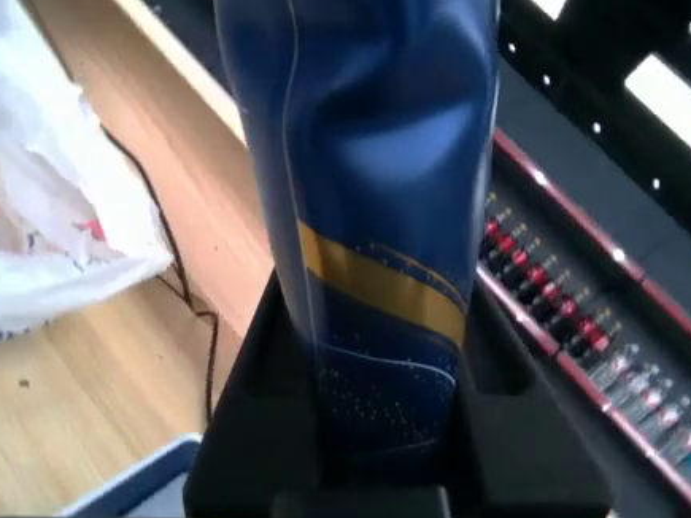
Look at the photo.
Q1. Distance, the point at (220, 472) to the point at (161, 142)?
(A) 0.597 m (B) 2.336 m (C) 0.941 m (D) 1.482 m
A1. A

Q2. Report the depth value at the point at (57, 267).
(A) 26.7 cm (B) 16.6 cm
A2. A

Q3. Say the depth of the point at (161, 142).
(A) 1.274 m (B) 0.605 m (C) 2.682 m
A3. B

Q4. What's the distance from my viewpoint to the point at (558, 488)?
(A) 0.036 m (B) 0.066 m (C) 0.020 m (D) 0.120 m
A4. B

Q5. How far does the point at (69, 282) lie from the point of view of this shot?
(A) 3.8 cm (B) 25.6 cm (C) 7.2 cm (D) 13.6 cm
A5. B

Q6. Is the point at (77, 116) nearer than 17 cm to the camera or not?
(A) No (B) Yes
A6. A

